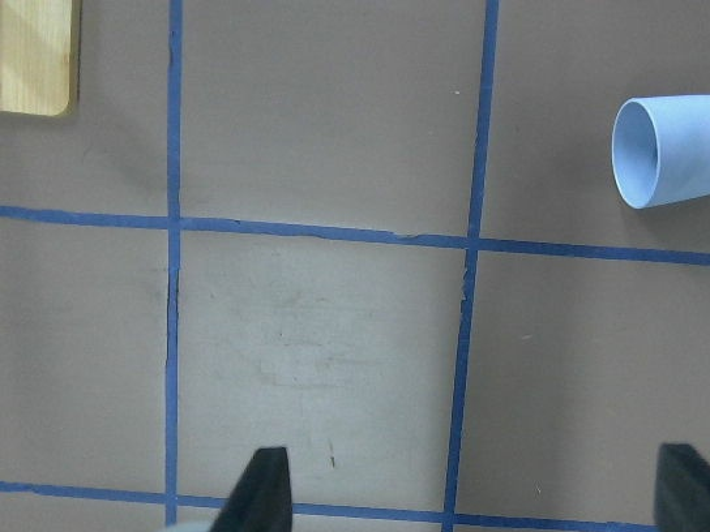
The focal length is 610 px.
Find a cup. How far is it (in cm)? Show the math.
Position in the image: (680, 146)
Endpoints: (699, 95), (704, 194)
Apparent span = √((704 - 699)² + (194 - 95)²) = 99 px
Physical span ≈ 6.7 cm
Depth = focal length · physical span / apparent span = 610 · 6.7 / 99 = 41.3 cm
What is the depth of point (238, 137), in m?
0.471
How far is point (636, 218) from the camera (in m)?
0.480
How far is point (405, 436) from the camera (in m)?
0.509
